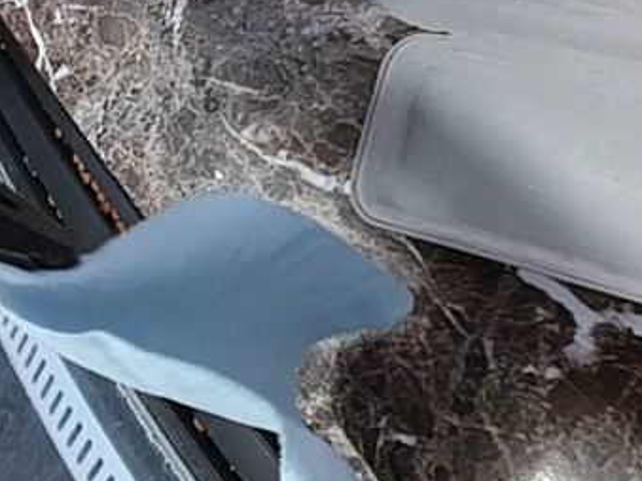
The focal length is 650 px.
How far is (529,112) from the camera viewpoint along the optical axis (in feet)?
0.67

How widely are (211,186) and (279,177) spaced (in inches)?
1.39

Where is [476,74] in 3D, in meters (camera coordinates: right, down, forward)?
(0.054, -0.057, 0.215)

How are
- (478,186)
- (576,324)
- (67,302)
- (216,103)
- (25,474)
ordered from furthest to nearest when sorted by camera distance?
(25,474), (216,103), (478,186), (576,324), (67,302)

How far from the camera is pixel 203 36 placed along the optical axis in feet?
0.94

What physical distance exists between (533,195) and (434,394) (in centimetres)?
7.4

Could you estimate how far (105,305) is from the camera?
11.0cm

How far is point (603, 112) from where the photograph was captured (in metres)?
0.19

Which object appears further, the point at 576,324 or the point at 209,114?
the point at 209,114

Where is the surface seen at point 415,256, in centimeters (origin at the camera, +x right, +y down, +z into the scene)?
(3.3, 0.6, 22.3)

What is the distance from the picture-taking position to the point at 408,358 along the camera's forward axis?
0.722 feet

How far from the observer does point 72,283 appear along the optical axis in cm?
10.9

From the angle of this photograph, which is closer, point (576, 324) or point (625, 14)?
point (625, 14)

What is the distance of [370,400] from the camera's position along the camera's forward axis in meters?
0.23

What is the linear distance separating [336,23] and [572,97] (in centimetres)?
10.1

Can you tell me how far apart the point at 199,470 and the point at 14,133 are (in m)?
0.24

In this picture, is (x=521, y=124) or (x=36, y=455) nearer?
(x=521, y=124)

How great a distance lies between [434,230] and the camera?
21.9cm

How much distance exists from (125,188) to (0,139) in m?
0.13

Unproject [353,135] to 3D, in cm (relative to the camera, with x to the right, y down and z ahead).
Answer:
(1.2, -3.9, 24.1)

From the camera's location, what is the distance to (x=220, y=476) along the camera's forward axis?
25.6cm

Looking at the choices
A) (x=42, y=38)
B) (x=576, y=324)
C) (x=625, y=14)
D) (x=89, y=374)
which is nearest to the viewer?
(x=625, y=14)

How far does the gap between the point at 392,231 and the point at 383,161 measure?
0.084 ft
